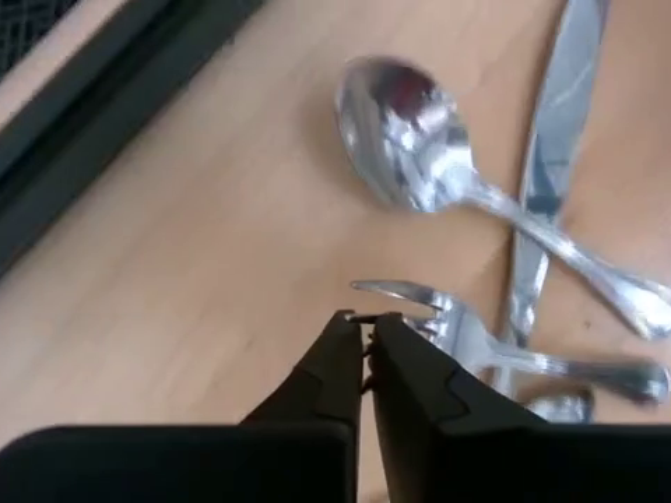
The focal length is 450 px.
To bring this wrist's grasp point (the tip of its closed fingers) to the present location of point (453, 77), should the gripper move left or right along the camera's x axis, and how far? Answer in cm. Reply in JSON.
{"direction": "right", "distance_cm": 3.0}

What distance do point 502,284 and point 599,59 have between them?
0.285ft

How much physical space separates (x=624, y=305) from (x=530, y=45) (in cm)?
10.9

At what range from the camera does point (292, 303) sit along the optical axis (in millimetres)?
145

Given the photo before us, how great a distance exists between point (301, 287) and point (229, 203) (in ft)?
0.113

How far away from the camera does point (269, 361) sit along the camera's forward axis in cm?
14.6

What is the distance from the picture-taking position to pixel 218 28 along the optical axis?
122 millimetres

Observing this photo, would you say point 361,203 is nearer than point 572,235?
Yes

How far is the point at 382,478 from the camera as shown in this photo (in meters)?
0.166

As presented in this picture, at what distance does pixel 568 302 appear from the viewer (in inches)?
6.93

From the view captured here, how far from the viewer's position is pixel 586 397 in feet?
0.602

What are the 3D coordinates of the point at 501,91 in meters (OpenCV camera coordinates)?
(0.056, -0.054, 0.153)

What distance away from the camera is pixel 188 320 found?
0.137m

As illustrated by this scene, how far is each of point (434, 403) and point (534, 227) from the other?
11.9cm

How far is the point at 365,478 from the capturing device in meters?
0.165

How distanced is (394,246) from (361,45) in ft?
0.209

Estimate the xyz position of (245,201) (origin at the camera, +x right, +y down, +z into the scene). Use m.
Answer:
(-0.027, -0.015, 0.136)

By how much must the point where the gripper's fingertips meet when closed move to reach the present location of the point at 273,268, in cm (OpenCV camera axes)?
(-2.7, -1.5, 3.2)

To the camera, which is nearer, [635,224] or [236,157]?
[236,157]

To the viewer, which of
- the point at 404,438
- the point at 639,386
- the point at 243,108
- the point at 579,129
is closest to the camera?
the point at 404,438

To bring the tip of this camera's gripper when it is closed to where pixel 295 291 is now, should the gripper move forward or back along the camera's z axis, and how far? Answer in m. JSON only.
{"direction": "forward", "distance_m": 0.035}

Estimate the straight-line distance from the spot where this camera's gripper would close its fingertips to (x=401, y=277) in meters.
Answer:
0.049

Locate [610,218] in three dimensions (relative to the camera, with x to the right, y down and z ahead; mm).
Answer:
(106, -13, 175)

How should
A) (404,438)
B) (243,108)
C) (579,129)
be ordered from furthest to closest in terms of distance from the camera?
(579,129) → (243,108) → (404,438)

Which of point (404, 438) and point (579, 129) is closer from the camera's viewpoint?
point (404, 438)

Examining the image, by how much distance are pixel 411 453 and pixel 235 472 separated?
4.3 cm

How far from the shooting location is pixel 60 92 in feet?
0.358
